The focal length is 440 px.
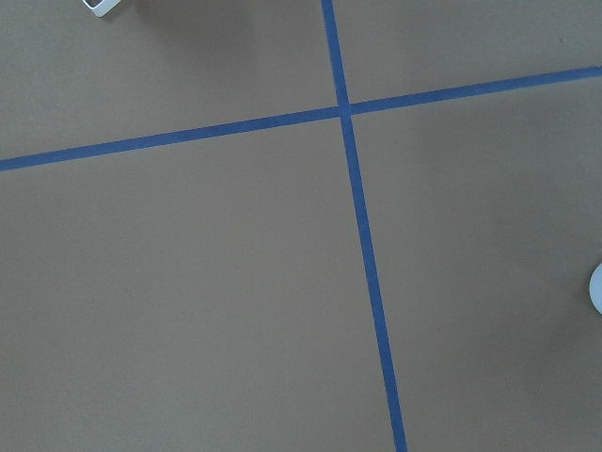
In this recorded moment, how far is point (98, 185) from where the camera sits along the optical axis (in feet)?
1.285

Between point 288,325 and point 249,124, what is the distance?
0.598 ft

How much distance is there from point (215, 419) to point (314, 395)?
3.52 inches

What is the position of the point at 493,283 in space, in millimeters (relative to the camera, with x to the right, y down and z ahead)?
(170, 49, 388)

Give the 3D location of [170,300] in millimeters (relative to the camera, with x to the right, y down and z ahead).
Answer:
(-116, 64, 389)

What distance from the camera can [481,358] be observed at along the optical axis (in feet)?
1.268

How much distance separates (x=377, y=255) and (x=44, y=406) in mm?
325

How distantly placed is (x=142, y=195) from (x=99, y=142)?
0.062 meters

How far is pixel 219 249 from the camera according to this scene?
39.0 cm

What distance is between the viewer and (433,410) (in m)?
0.385

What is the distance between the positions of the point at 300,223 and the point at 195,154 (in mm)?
113

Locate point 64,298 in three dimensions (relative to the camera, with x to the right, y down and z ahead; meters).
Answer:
(-0.211, 0.062, 0.389)

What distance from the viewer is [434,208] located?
390 mm

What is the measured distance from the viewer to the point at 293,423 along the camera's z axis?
0.385 m

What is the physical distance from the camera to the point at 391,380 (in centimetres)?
38.6

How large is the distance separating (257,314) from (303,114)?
0.184 metres

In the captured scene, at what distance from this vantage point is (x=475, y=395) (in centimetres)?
38.6

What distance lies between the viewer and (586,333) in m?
0.387
